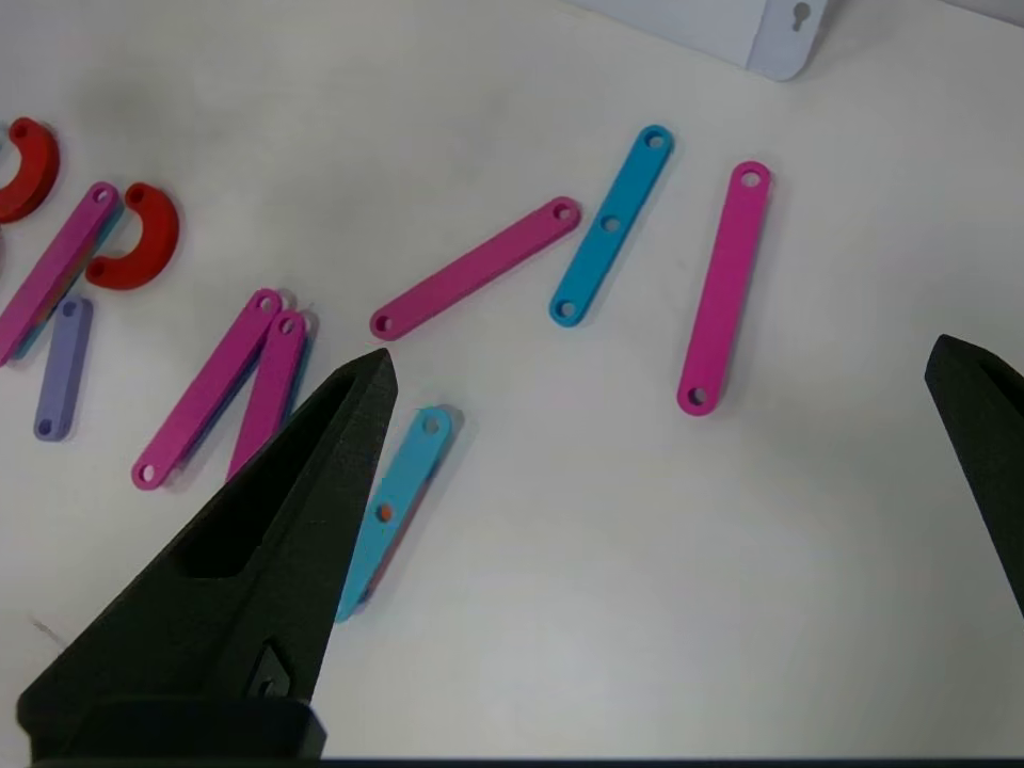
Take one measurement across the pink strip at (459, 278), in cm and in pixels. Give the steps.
Real size ≈ 13.2 cm
Edges: (372, 333), (578, 205)
Apparent size = sqrt((578 - 372)^2 + (333 - 205)^2) = 243 px
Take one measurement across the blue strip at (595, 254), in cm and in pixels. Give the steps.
Real size ≈ 11.9 cm
Edges: (559, 324), (663, 128)
Apparent size = sqrt((663 - 559)^2 + (324 - 128)^2) = 222 px
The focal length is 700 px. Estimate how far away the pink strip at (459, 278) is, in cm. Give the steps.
Distance = focal length * real size / apparent size = 700 * 13.2 / 243 = 38.0 cm
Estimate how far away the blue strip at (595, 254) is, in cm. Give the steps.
Distance = focal length * real size / apparent size = 700 * 11.9 / 222 = 37.5 cm
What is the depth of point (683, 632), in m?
0.326
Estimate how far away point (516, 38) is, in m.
0.402
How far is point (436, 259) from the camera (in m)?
0.385
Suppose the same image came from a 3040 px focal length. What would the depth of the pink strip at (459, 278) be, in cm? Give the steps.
Distance = focal length * real size / apparent size = 3040 * 13.2 / 243 = 165.1 cm
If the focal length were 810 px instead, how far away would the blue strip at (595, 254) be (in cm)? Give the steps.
Distance = focal length * real size / apparent size = 810 * 11.9 / 222 = 43.4 cm
